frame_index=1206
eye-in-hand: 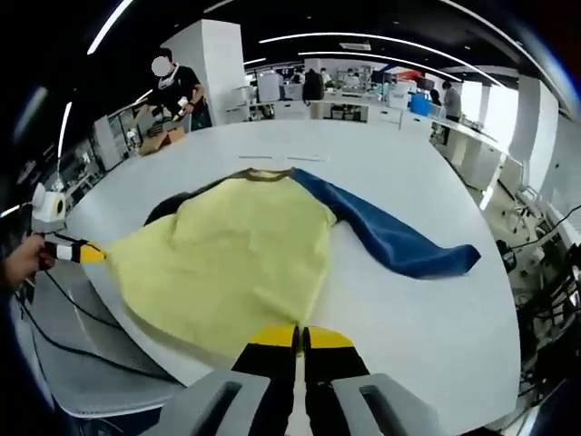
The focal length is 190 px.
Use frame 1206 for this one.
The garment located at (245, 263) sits 10.1 inches from the camera.
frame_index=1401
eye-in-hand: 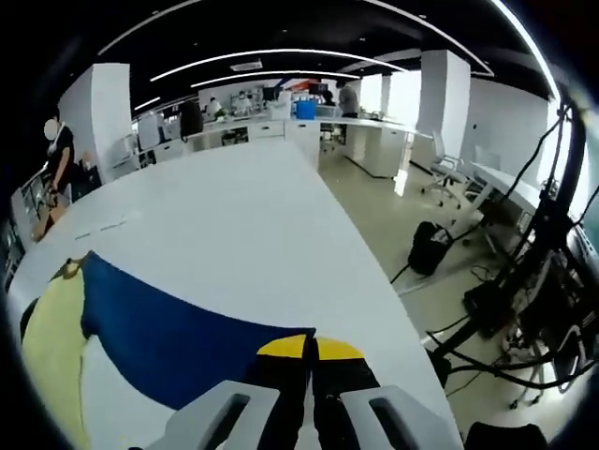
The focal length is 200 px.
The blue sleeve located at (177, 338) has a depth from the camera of 5.3 inches.
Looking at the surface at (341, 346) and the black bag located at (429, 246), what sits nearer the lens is the surface at (341, 346).
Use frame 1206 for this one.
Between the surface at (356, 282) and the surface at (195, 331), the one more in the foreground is the surface at (195, 331).
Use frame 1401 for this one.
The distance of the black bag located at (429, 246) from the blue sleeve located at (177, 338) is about 50.8 inches.
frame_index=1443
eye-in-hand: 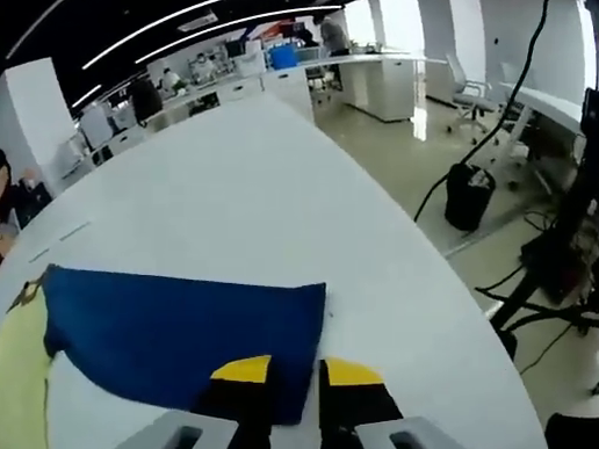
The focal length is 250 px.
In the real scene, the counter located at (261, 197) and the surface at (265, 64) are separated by 90.7 inches, point to point.
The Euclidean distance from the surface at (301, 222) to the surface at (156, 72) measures 254.7 inches.
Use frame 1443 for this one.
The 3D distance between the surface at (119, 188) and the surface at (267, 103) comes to 17.4 inches.
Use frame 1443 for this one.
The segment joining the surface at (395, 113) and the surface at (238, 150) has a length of 100.2 inches.
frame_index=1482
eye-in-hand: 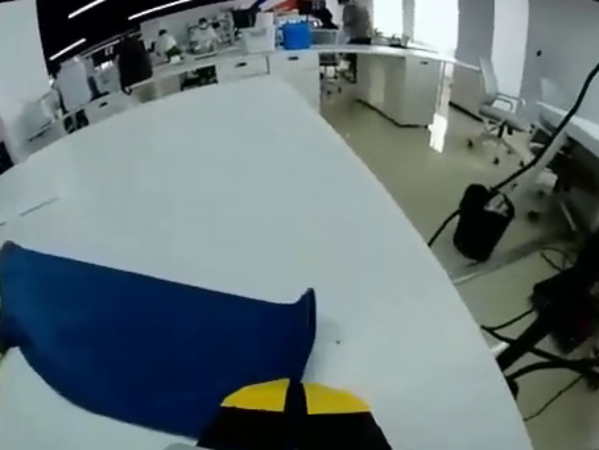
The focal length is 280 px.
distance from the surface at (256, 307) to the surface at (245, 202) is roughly 4.7 inches
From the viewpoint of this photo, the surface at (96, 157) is 16.5 inches away.
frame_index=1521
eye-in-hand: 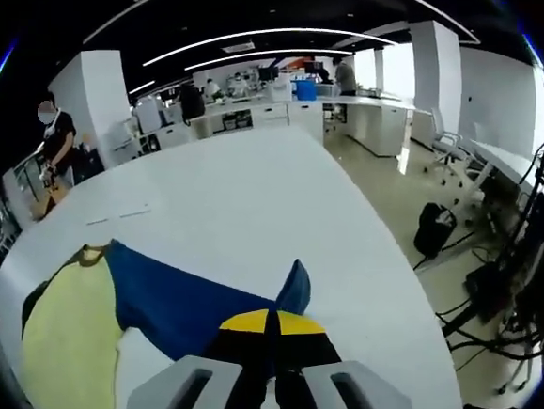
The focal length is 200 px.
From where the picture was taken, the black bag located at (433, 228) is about 37.1 inches away.
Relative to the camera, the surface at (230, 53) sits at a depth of 181.6 inches.
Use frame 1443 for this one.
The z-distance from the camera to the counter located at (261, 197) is 9.6 inches.
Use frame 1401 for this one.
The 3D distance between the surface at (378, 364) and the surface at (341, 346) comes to 3.1 inches.
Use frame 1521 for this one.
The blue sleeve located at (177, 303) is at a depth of 8.0 inches.
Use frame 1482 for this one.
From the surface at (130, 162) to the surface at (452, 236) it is 55.1 inches.
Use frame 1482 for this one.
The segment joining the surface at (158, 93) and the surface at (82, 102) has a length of 37.7 inches.
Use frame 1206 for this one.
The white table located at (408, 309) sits 7.6 inches from the camera.
